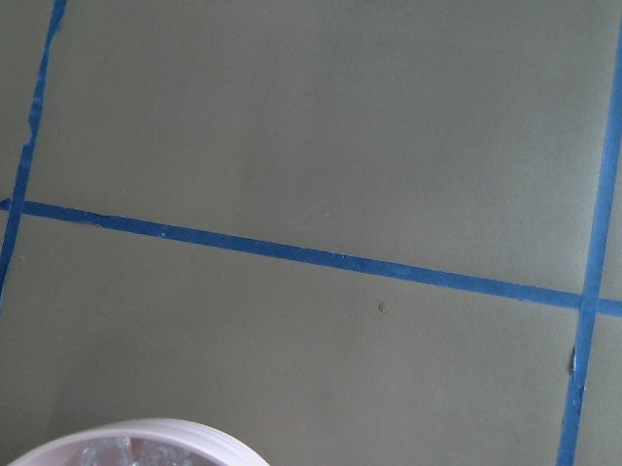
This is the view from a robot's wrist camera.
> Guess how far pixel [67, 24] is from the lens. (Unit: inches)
13.1
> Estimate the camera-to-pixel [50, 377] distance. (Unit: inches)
12.5
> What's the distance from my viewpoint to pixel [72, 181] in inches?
12.8
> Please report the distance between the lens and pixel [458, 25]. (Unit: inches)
12.1
